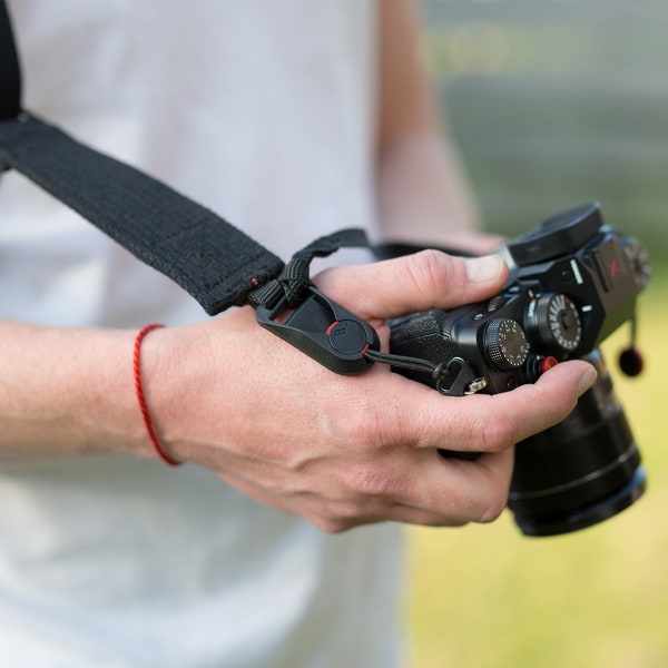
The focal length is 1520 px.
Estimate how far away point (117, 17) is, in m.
0.655
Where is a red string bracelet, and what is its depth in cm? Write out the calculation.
Position in the image: (143, 398)
Edge pixels: (139, 331), (166, 463)
Size in the image = √((166 - 139)² + (463 - 331)²) = 135 px
Actual size ≈ 5.1 cm
Depth = focal length × actual size / size in the image = 1520 × 5.1 / 135 = 57.4 cm
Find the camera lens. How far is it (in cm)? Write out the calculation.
Position in the image: (577, 465)
Edge pixels: (532, 534), (619, 403)
Size in the image = √((619 - 532)² + (534 - 403)²) = 157 px
Actual size ≈ 6.5 cm
Depth = focal length × actual size / size in the image = 1520 × 6.5 / 157 = 62.9 cm
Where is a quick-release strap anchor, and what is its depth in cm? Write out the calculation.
Position in the image: (316, 311)
Edge pixels: (290, 261), (351, 374)
Size in the image = √((351 - 290)² + (374 - 261)²) = 128 px
Actual size ≈ 4.7 cm
Depth = focal length × actual size / size in the image = 1520 × 4.7 / 128 = 55.8 cm
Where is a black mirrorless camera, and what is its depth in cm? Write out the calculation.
Position in the image: (537, 337)
Edge pixels: (537, 228), (566, 531)
Size in the image = √((566 - 537)² + (531 - 228)²) = 304 px
Actual size ≈ 12.4 cm
Depth = focal length × actual size / size in the image = 1520 × 12.4 / 304 = 62.0 cm
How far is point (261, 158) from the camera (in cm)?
70.8
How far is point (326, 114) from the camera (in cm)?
74.4
